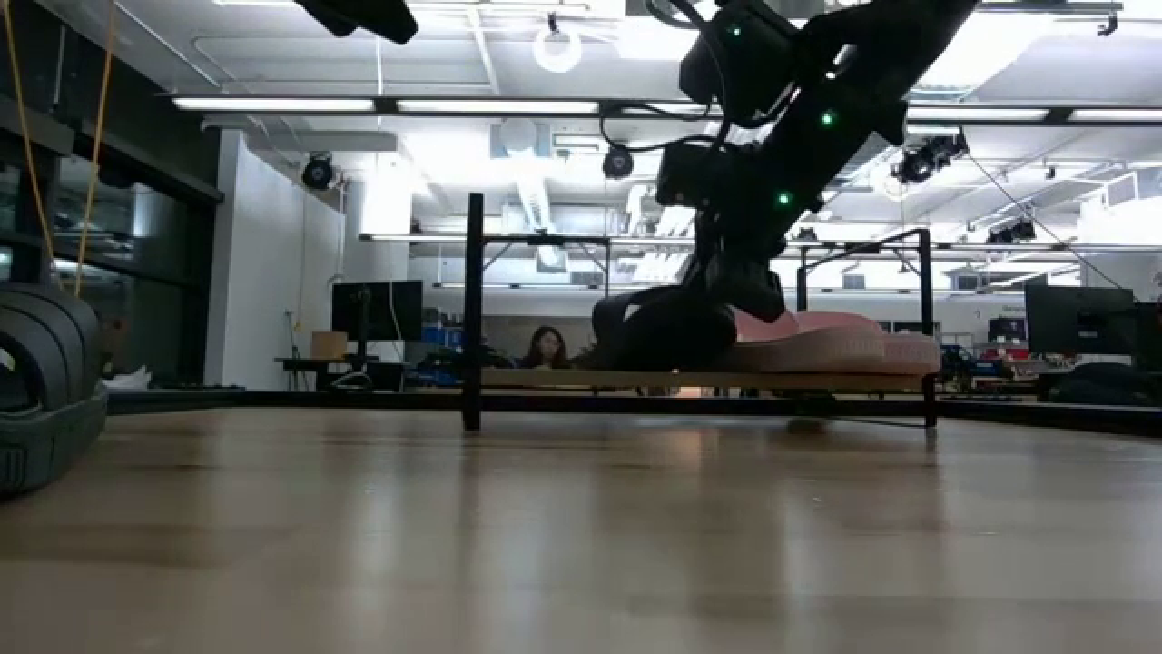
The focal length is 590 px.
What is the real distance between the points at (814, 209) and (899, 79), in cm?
9.7
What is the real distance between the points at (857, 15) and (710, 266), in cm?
17.7
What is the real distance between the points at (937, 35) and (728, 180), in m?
0.15
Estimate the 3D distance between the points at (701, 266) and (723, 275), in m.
0.03
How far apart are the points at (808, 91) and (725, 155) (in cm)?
7.7
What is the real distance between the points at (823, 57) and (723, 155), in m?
0.09
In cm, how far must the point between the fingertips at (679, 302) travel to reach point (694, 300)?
1.7
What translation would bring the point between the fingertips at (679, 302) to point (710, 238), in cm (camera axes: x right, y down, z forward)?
1.9, -5.1, -3.7
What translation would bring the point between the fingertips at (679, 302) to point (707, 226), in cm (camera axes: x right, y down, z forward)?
1.6, -6.0, -4.0
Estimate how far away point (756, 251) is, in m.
0.46
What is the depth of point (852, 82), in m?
0.38
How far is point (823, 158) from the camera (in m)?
0.40
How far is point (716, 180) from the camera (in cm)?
41.6
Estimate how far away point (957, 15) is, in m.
0.37
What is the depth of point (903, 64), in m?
0.38
